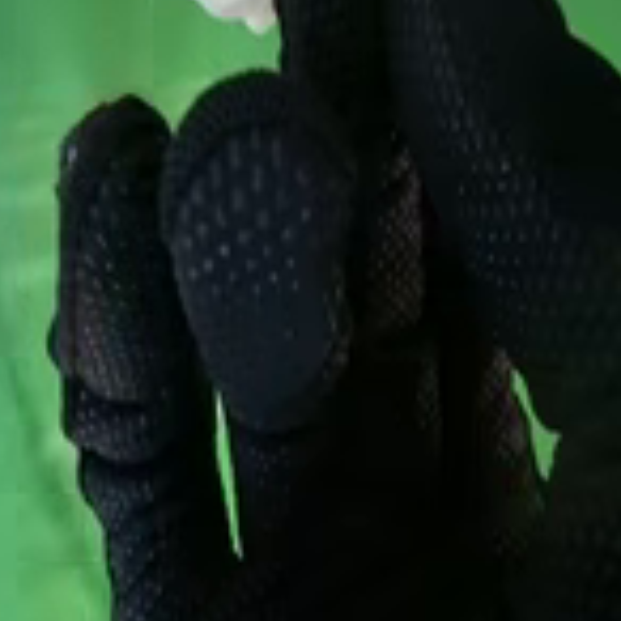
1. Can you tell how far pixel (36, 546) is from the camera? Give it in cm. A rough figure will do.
about 77cm
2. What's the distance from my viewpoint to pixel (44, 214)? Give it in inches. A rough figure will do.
about 27in
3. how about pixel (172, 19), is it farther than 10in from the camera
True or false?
true
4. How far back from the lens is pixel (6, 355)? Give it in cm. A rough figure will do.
about 71cm
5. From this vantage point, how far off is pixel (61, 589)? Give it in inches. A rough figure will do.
about 31in
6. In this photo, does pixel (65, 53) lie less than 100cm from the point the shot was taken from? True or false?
true
